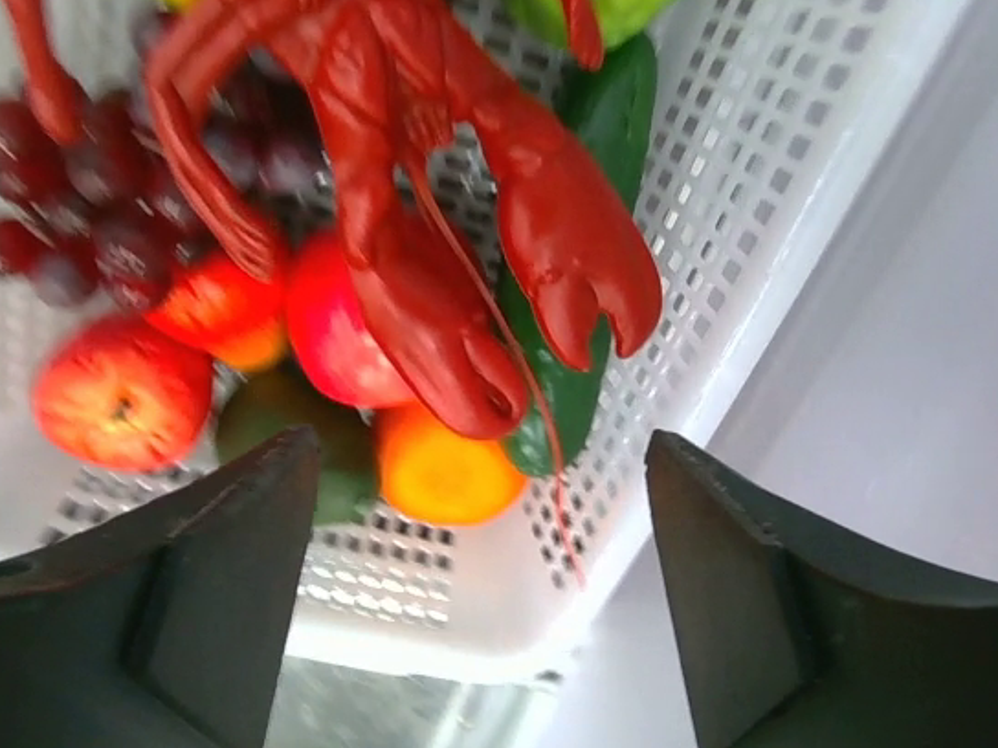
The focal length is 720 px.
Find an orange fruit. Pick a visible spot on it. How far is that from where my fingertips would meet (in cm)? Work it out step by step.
Where the fingertips would meet: at (479, 443), depth: about 14.9 cm
Orange fruit: at (439, 468), depth: about 29.7 cm
Forward = object depth - fingertip depth = 29.7 - 14.9 = 14.8 cm
Right of the fingertips: about -1.9 cm
Down from the fingertips: about 2.8 cm
Total distance = sqrt(forward^2 + right^2 + down^2) = sqrt(14.8^2 + (-1.9)^2 + 2.8^2) = 15.2 cm
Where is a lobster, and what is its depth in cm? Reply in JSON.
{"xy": [399, 156], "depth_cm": 20.9}
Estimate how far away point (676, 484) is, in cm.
12.3
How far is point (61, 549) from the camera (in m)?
0.083
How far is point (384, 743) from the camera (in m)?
0.497
